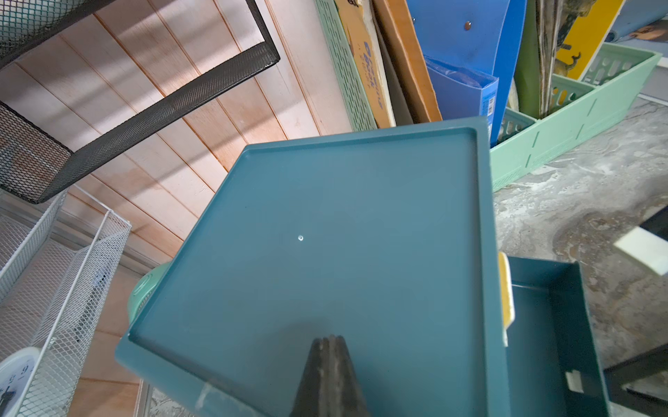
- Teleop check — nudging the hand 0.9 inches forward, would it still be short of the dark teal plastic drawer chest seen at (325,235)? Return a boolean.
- true
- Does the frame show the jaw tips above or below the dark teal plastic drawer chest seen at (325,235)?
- below
